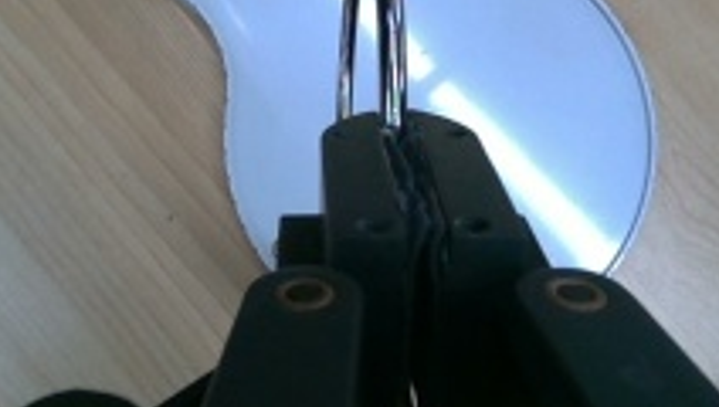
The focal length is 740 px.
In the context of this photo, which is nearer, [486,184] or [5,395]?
[486,184]

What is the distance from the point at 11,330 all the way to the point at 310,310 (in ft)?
0.869

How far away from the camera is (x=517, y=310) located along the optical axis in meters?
0.074

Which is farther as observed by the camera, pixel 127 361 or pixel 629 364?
pixel 127 361

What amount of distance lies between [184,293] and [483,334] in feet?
0.761

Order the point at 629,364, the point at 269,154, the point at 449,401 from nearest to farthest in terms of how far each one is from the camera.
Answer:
the point at 629,364, the point at 449,401, the point at 269,154

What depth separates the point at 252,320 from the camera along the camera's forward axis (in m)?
0.069

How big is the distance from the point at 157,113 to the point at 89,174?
3.7cm

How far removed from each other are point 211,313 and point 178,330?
15 millimetres

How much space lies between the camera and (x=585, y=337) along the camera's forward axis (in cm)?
6.8

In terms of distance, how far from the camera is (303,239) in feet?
0.300

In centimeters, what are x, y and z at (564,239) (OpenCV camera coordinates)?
(7.9, 1.3, 29.3)

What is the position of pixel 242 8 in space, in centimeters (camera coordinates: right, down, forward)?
(-4.7, -7.8, 28.8)

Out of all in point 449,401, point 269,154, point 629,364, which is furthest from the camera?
point 269,154

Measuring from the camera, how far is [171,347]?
0.978 feet

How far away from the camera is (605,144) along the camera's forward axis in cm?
29.6

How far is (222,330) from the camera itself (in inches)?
11.78

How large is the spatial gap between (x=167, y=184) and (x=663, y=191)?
20.2 cm

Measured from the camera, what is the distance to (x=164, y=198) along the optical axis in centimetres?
29.9

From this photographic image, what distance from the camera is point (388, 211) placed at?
86mm

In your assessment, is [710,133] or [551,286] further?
[710,133]

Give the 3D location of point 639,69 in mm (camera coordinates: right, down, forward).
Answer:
(111, -54, 294)

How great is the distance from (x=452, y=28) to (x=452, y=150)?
0.198 metres
